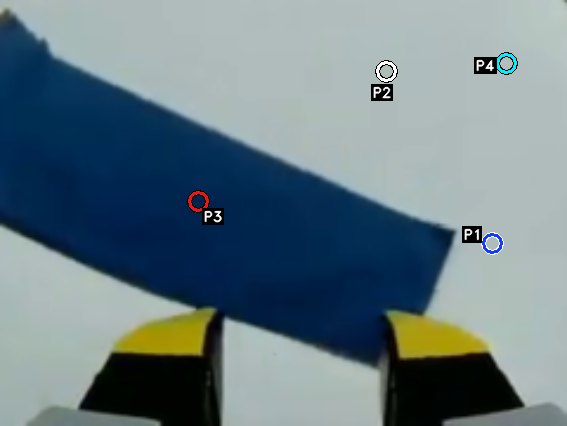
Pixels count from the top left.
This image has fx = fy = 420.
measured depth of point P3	0.230 metres
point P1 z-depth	0.220 metres
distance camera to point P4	0.322 metres
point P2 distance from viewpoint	0.304 metres
